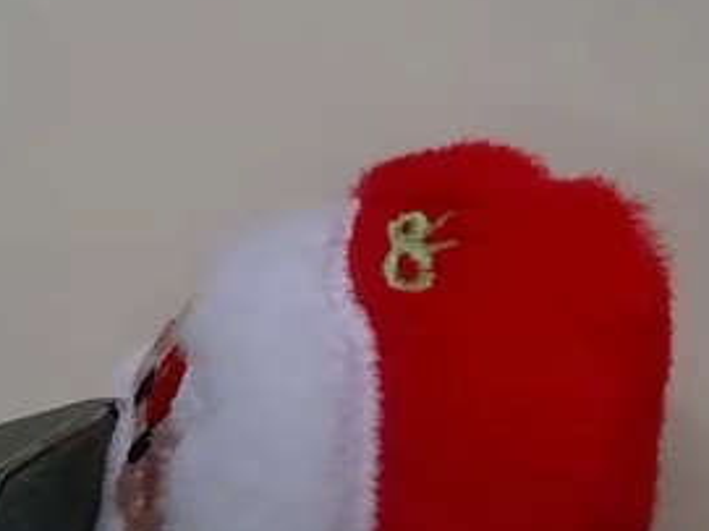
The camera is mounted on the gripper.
[INFO] distance camera to the point at (707, 527) (m): 0.096
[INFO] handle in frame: No
[INFO] distance from the point at (438, 244) to the point at (574, 221) (m): 0.012
